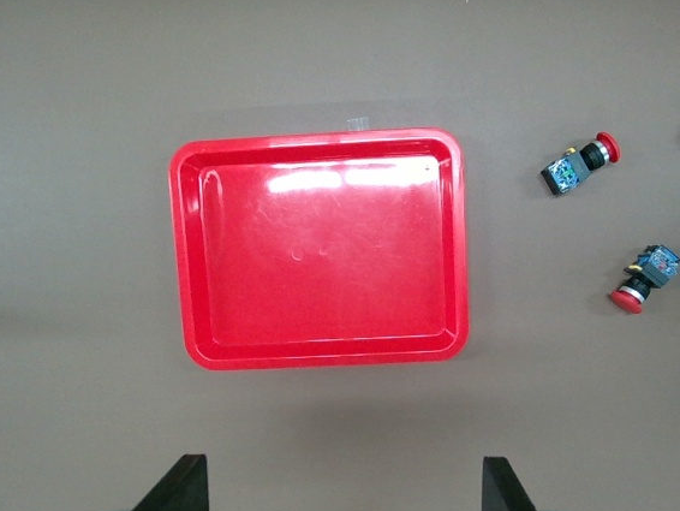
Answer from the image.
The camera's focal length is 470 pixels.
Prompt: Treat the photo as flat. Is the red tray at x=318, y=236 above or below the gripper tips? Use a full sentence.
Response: In the photo, the red tray at x=318, y=236 is above the gripper tips.

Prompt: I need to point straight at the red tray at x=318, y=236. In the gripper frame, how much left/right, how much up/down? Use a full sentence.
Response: The in-plane displacement from the gripper axis to the red tray at x=318, y=236 amounts to 6 centimetres to the left and 9 centimetres up.

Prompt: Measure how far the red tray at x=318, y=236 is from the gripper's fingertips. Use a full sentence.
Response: The red tray lies roughly 41 centimetres from the fingertips.

